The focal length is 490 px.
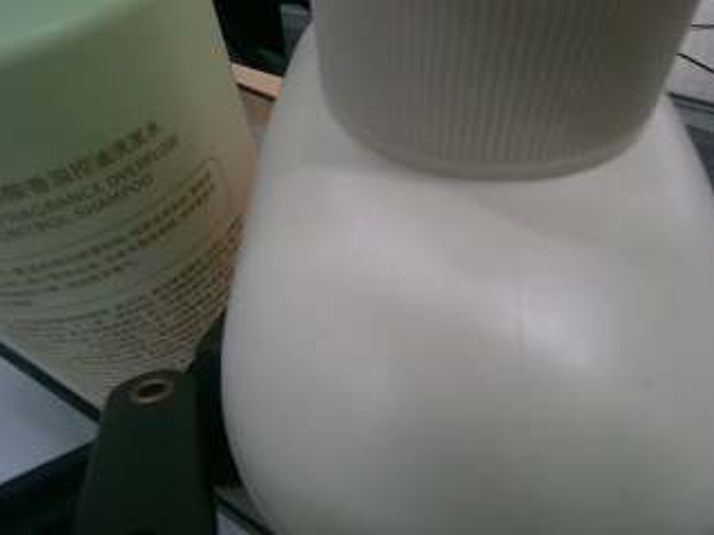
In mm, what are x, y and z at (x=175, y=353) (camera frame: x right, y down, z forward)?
(-41, 20, 114)

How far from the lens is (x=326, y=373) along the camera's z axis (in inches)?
2.44

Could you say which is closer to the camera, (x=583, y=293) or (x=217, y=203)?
(x=583, y=293)

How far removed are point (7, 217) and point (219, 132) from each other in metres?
0.04

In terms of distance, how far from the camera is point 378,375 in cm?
5.9

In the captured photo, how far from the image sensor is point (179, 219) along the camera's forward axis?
0.10 m

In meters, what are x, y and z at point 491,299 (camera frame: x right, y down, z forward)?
(0.017, 0.004, 0.059)

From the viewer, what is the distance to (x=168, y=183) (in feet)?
0.31

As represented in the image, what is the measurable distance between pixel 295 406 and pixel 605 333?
0.132ft

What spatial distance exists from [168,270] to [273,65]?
145.7 centimetres

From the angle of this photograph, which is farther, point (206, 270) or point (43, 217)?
point (206, 270)

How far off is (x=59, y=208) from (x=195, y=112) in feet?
0.09

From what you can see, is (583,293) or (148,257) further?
(148,257)

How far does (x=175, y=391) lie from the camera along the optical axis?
0.08 m

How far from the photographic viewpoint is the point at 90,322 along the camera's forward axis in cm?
10.6

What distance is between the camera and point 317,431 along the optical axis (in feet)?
0.20

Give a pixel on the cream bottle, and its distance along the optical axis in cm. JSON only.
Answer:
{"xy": [494, 335], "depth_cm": 5.8}

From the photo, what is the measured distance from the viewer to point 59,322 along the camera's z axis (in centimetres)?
10.4
